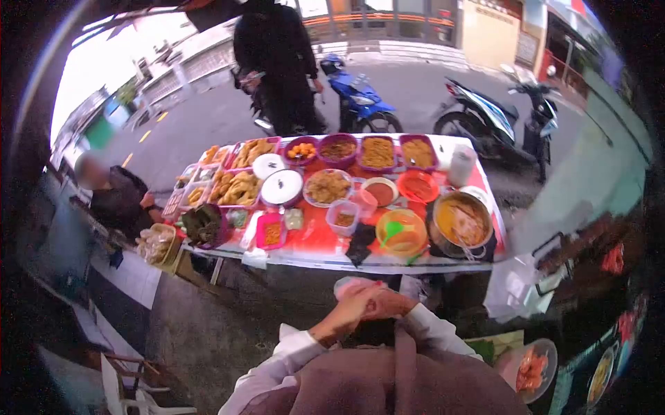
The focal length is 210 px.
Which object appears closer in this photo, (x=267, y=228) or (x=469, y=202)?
(x=469, y=202)

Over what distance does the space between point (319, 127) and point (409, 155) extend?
98.0 centimetres

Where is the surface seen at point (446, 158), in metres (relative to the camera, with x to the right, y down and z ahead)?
(0.589, -0.293, 0.998)

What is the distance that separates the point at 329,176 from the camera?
91.1cm

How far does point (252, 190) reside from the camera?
1044 mm

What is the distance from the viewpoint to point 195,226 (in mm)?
849

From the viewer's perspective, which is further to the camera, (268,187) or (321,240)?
(268,187)

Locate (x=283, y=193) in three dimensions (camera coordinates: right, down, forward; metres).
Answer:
(-0.239, -0.095, 0.958)

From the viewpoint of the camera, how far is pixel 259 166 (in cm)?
107.4

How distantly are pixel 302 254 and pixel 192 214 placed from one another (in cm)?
56.9

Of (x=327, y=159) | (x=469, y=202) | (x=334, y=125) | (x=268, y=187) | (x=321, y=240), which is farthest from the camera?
(x=334, y=125)

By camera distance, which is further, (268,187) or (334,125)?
(334,125)

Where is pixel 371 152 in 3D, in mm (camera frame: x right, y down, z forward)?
(192, -329, 1088)

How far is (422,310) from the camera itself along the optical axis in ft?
1.365

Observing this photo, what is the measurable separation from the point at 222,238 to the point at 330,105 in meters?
1.275

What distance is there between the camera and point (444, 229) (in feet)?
2.378

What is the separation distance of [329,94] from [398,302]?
4.951 feet

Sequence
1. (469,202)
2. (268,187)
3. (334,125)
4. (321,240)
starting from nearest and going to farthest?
1. (469,202)
2. (321,240)
3. (268,187)
4. (334,125)

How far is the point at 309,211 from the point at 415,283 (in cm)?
87.2

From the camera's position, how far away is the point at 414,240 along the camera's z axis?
80.7cm

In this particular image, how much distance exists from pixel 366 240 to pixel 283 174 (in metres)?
0.516

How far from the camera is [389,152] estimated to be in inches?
42.20

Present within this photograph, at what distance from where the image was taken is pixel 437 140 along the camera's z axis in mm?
1050
